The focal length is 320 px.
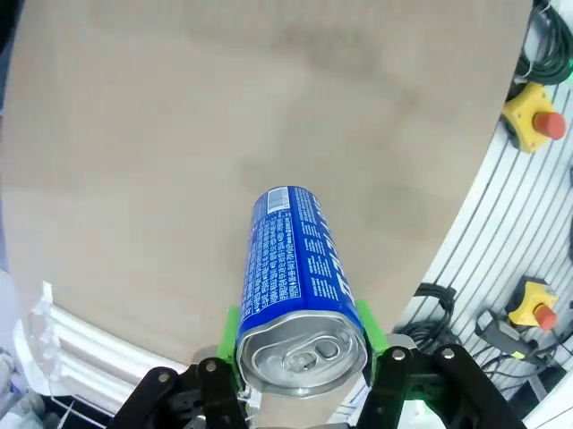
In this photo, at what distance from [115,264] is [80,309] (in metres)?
0.129

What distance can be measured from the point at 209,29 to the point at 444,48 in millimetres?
225

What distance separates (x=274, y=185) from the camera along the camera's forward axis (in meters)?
0.319

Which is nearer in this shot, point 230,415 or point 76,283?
point 230,415

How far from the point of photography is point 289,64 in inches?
10.69

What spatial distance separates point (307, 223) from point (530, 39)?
481mm

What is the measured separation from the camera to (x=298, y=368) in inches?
4.51

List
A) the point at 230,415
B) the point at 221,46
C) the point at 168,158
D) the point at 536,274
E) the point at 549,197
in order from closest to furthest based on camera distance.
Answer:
the point at 230,415, the point at 221,46, the point at 168,158, the point at 549,197, the point at 536,274

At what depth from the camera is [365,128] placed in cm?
29.2

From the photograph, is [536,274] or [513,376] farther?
[513,376]

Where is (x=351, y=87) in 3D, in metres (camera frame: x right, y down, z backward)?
(0.054, -0.134, -0.277)

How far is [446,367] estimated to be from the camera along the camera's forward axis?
0.093m

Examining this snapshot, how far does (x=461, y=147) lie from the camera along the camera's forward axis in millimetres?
291

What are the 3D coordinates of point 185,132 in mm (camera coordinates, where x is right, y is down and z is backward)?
(-107, -99, -301)

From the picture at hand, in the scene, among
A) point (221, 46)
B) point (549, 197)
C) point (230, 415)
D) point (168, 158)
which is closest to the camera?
point (230, 415)

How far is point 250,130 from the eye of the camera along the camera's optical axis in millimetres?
298

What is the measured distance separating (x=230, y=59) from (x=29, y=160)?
0.297 m

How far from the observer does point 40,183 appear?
0.329 metres

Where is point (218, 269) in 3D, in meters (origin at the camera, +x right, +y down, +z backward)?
(-0.085, 0.044, -0.362)

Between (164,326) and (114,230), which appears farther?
(164,326)

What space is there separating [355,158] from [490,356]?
1.793 feet

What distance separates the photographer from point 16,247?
37.2 cm

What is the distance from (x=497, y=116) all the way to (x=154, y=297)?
453 mm
